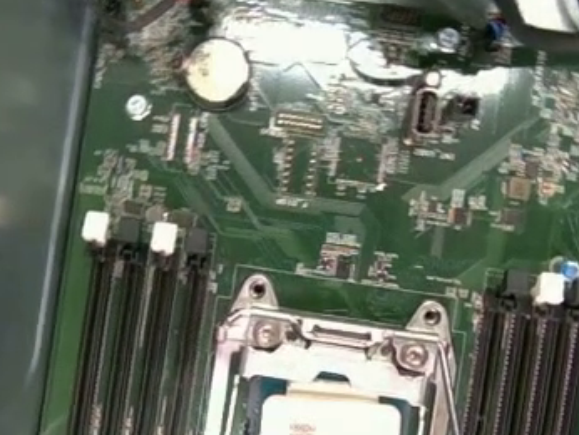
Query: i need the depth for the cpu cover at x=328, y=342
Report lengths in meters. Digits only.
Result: 0.204
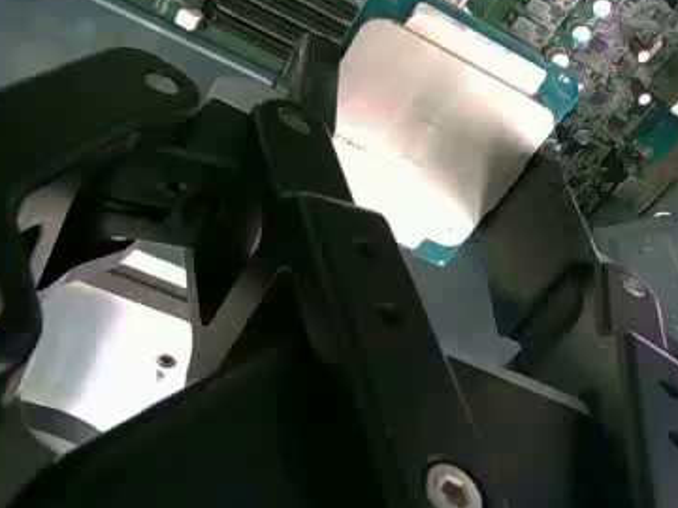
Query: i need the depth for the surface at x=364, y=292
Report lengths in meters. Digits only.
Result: 0.079
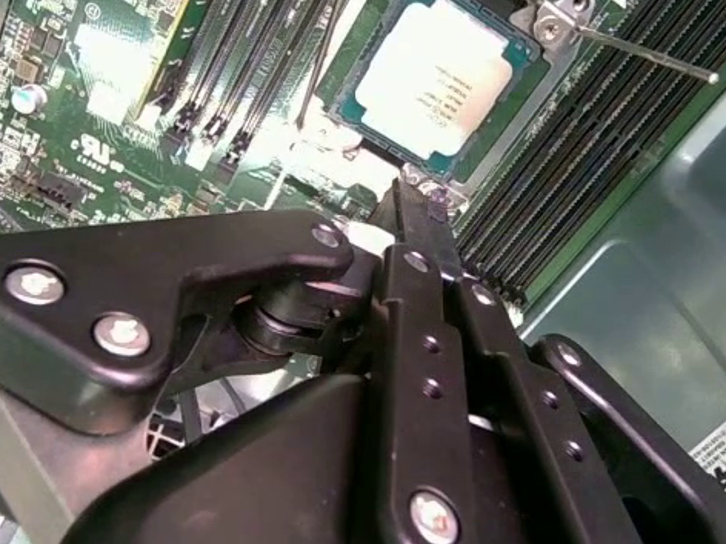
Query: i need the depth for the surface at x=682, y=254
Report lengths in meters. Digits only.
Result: 0.199
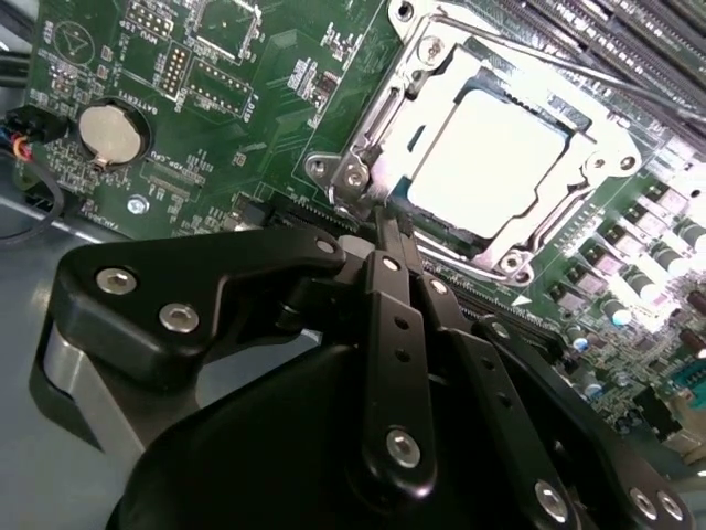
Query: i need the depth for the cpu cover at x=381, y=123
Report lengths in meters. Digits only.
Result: 0.141
